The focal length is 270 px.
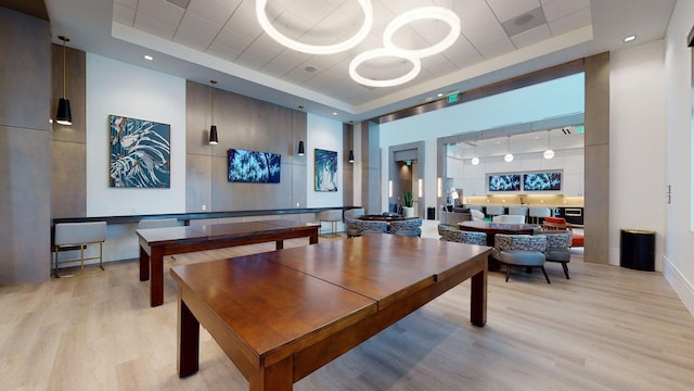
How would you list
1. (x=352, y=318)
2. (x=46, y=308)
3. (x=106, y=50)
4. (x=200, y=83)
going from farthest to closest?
(x=200, y=83), (x=106, y=50), (x=46, y=308), (x=352, y=318)

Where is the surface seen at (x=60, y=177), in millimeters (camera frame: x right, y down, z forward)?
(-4709, -294, 4395)

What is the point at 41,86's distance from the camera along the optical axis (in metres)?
3.74

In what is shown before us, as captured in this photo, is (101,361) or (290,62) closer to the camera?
(101,361)

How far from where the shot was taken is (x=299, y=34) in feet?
14.5

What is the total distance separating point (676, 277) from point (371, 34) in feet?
17.9

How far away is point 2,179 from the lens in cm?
352

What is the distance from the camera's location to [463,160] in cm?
1342

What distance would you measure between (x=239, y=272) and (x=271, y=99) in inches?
236

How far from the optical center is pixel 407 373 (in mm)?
1885

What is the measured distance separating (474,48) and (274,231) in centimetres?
474

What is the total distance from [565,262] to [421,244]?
9.45 feet

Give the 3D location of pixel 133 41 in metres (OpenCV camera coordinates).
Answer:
(-3.41, -2.45, 4.28)

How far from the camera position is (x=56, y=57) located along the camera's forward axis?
172 inches

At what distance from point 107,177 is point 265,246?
10.5ft

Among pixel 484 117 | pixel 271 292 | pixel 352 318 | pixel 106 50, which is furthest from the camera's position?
pixel 484 117

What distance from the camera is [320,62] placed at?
5.39 m

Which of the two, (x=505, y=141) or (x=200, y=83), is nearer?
(x=200, y=83)

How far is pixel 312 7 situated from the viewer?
12.4 ft

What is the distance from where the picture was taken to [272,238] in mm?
3975

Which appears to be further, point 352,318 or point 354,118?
point 354,118

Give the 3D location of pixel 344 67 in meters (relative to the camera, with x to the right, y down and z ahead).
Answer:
(-0.06, -2.67, 5.61)

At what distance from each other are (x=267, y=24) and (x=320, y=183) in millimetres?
5504
